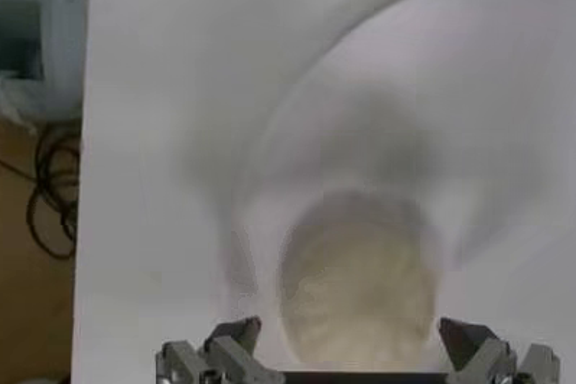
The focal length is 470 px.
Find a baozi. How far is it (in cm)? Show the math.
Position in the image: (357, 283)
Edge pixels: (282, 296), (433, 296)
Size in the image = 433 - 282 = 151 px
True size ≈ 8.4 cm
Depth = focal length · true size / size in the image = 470 · 8.4 / 151 = 26.1 cm
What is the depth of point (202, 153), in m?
0.259
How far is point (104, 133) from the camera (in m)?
0.258
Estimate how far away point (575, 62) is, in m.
0.253
